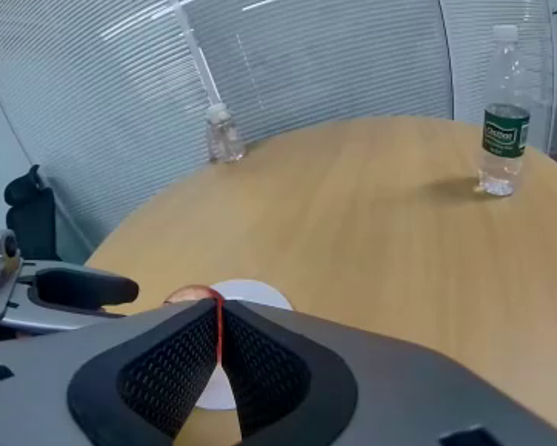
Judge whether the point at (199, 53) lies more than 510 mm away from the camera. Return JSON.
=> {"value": true}
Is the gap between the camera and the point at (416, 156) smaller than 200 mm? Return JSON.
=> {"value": false}
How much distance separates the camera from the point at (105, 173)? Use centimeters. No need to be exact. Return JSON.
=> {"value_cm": 86}
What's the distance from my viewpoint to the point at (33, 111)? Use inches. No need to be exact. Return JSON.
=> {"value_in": 24}
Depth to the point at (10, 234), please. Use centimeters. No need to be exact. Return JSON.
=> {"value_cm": 10}
